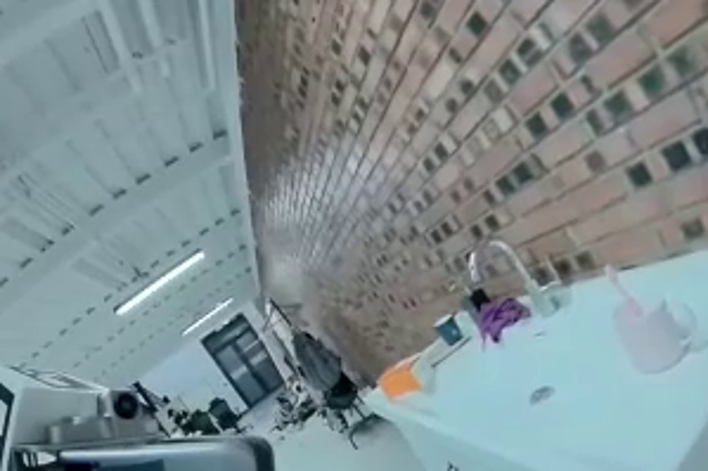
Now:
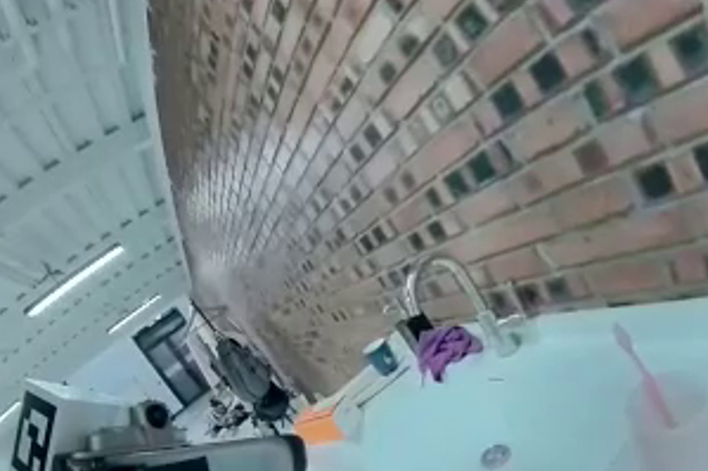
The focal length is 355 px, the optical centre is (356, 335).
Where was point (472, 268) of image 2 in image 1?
[520, 250]
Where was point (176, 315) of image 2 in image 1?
[242, 321]
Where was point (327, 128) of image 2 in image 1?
[404, 146]
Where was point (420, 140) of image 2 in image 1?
[476, 155]
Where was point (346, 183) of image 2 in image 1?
[420, 188]
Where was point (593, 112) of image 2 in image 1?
[593, 131]
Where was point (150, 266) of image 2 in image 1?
[222, 272]
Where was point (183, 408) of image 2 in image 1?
[247, 407]
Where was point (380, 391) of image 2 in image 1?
[448, 355]
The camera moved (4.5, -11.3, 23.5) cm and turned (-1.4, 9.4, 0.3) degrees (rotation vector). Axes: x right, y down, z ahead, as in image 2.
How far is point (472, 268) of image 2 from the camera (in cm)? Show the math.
In image 1: (520, 250)
Lens distortion: too large to triangulate
Depth ≈ 71.9 cm
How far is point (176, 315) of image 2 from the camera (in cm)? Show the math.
In image 1: (242, 321)
Lens distortion: too large to triangulate
Depth ≈ 471.2 cm
